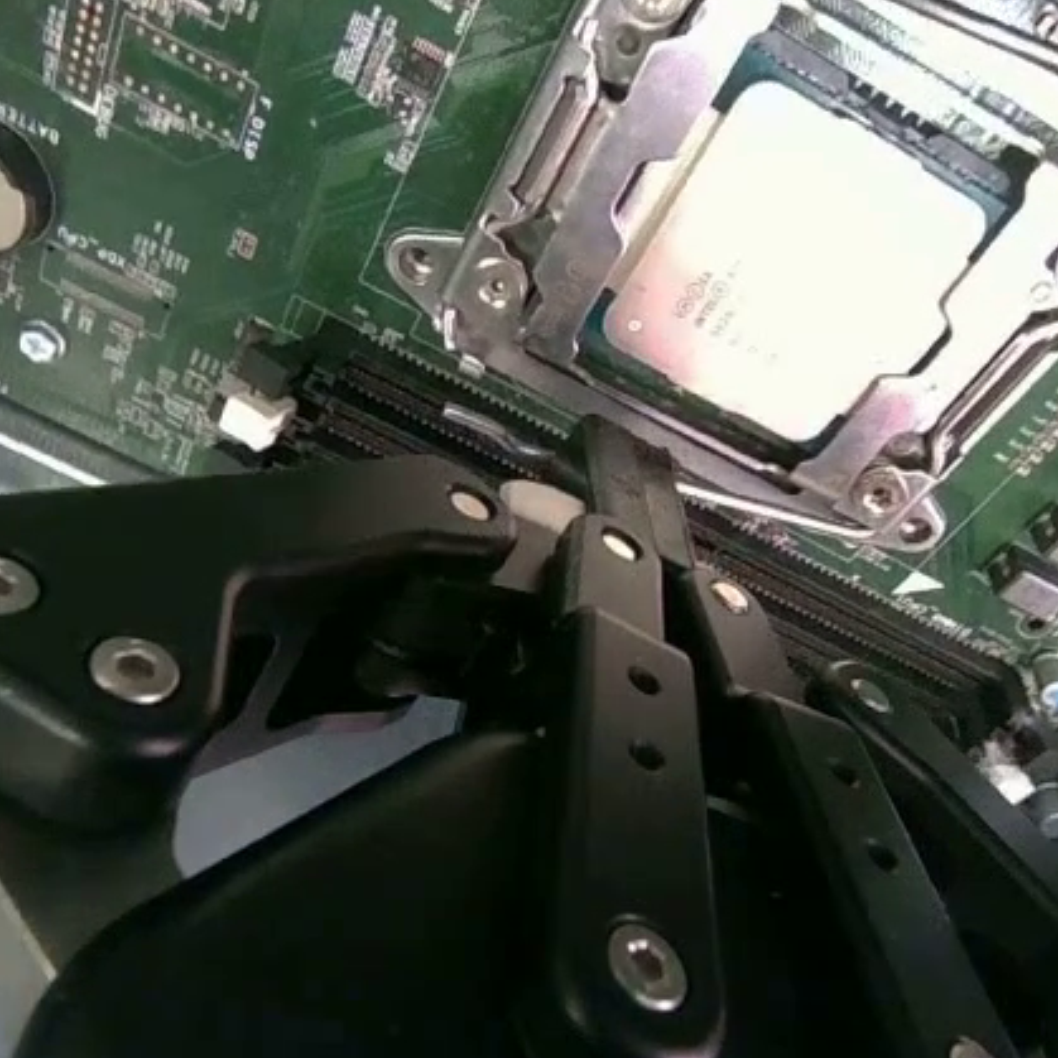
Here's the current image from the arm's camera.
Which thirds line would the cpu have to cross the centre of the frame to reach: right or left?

left

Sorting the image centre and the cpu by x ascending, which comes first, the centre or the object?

the centre

